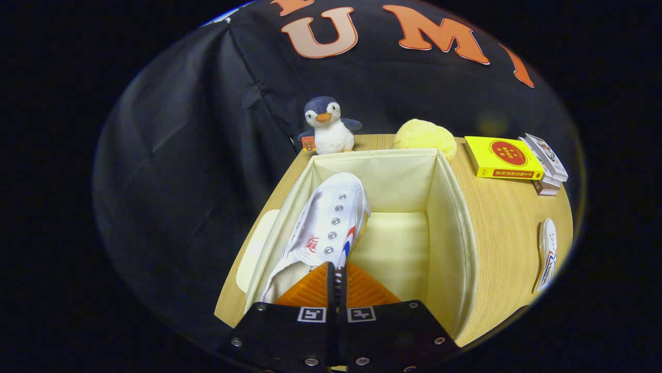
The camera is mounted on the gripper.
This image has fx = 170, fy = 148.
<question>Find a yellow fluffy ball and give the pixel.</question>
<answer>x=424, y=138</answer>
<question>Is the plush penguin more distant from the camera than 21 centimetres? Yes or no?</question>
<answer>yes</answer>
<question>distance between the open cream fabric storage box seen at x=449, y=207 and point x=205, y=259? Round it. Don't use digits.</question>
<answer>eighty-six centimetres</answer>
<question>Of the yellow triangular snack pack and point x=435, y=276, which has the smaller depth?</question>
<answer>yellow triangular snack pack not found</answer>
<question>What is the distance between the camera and point x=441, y=92? Round it. Don't use digits.</question>
<answer>forty-three centimetres</answer>
